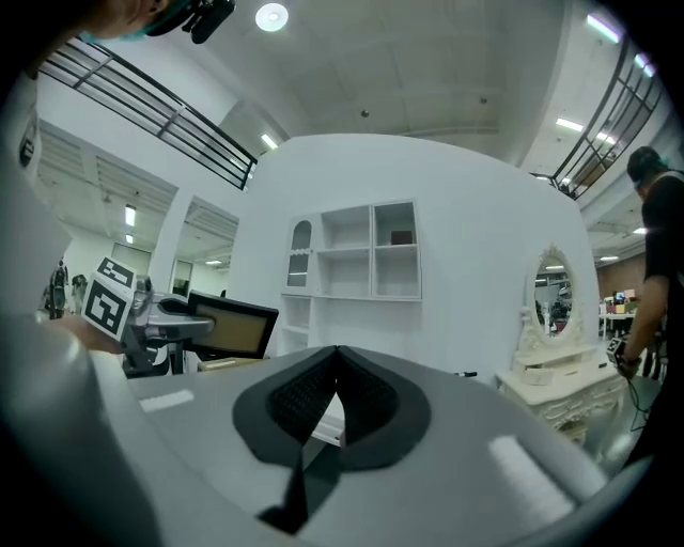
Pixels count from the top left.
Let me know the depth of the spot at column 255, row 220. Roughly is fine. 2.0 m
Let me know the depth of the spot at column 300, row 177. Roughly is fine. 1.8 m
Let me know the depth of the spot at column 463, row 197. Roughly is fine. 1.0 m
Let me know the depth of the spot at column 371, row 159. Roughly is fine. 1.4 m
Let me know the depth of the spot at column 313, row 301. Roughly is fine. 1.1 m
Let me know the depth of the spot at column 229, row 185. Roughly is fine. 2.1 m
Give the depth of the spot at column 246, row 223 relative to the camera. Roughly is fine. 2.1 m
